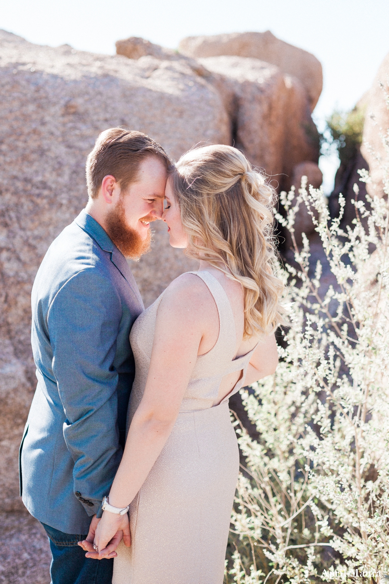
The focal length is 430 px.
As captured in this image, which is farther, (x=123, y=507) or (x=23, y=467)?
(x=23, y=467)

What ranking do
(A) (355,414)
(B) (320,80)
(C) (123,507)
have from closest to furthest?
1. (C) (123,507)
2. (A) (355,414)
3. (B) (320,80)

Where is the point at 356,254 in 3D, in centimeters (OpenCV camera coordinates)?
(97, -22, 259)

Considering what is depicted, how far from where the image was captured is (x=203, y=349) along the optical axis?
4.70 feet

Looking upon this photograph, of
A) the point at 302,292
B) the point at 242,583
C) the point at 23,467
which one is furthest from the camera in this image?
the point at 302,292

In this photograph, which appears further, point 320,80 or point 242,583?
point 320,80

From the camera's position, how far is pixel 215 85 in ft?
17.4

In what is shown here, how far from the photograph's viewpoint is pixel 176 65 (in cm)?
503

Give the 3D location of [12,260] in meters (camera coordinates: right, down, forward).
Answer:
(-1.47, -0.26, 3.48)

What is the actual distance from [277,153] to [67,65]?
290cm

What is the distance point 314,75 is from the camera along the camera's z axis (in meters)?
7.29

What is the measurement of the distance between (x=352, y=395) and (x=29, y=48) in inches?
183

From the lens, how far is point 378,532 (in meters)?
2.07

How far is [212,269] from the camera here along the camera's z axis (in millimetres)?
1507

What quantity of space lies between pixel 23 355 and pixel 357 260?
8.43 ft

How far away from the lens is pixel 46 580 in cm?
290

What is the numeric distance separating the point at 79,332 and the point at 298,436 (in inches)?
109

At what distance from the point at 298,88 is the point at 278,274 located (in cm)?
514

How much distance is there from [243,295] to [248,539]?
2.32 meters

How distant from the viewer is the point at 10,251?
3.49m

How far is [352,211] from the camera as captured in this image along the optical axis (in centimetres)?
564

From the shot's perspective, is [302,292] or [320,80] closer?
[302,292]

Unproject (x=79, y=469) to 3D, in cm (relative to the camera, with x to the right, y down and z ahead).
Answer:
(-40, 61, 149)
